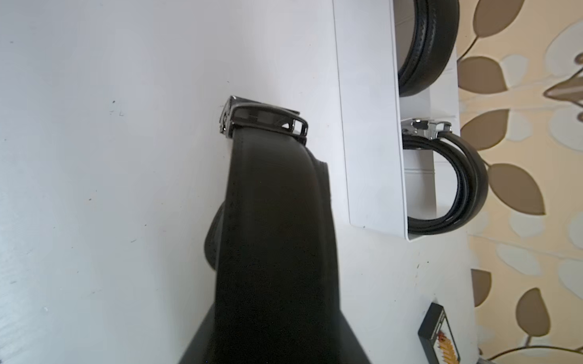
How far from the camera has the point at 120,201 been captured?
0.199m

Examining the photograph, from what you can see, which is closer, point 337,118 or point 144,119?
point 144,119

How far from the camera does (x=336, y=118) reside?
373 mm

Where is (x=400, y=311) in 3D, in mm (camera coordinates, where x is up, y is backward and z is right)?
(-209, -493, 186)

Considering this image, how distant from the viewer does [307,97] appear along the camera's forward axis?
332 millimetres

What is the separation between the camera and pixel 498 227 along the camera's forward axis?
0.624m

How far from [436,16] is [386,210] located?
0.196 meters

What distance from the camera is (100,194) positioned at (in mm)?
190

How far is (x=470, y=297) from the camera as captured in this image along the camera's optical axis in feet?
2.341

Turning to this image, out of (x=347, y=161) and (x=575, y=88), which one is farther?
(x=575, y=88)

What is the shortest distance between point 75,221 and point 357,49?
33.4cm

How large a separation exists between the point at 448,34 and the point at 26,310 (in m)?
0.425

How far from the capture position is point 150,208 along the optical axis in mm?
214

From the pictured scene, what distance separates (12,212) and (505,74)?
0.718m

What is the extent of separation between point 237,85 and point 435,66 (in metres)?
0.214

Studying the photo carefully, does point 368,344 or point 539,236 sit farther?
point 539,236

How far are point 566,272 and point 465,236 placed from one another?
0.551 feet

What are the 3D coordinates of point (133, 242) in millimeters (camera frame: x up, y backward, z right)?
(-45, -207, -128)

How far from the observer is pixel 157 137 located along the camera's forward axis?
215 mm

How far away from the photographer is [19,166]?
159 millimetres

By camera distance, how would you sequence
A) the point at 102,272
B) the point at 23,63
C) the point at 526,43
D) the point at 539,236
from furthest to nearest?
the point at 539,236 > the point at 526,43 > the point at 102,272 > the point at 23,63

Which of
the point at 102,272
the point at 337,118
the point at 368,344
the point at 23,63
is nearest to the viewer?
the point at 23,63

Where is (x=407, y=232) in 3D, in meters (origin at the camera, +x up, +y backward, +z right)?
(-0.051, -0.312, 0.128)
